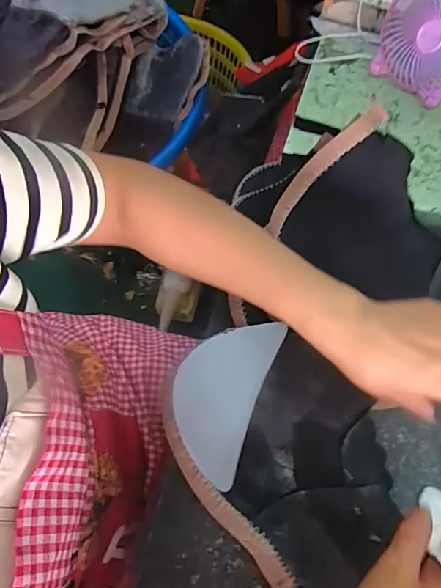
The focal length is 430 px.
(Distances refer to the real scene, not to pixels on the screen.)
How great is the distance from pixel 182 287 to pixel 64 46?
58.2 cm

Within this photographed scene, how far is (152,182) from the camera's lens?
32.9 centimetres

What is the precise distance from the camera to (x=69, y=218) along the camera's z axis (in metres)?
0.292

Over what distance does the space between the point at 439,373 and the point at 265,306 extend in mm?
126

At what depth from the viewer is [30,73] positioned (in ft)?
2.063

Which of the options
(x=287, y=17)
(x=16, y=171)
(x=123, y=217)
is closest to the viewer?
(x=16, y=171)

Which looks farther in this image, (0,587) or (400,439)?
(400,439)

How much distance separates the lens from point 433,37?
525 mm

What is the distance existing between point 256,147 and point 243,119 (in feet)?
0.167

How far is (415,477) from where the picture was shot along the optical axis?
0.392m

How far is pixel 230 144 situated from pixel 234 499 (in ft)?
1.714

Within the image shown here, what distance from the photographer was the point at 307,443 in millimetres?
382

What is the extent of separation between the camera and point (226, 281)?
335mm

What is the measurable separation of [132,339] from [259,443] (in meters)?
0.229

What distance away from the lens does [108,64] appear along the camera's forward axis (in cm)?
67.4

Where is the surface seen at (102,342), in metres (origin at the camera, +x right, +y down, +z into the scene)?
(-0.144, 0.058, 0.527)

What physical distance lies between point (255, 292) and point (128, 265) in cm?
97.0

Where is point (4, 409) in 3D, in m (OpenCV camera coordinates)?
(-0.119, 0.063, 0.239)

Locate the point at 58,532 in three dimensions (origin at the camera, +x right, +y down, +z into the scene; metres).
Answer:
(-0.095, 0.140, 0.255)

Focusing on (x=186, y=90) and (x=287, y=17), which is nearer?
(x=186, y=90)

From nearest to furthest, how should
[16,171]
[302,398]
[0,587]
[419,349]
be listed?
1. [0,587]
2. [16,171]
3. [419,349]
4. [302,398]

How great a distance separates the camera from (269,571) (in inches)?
13.66

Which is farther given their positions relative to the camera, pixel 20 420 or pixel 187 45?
pixel 187 45
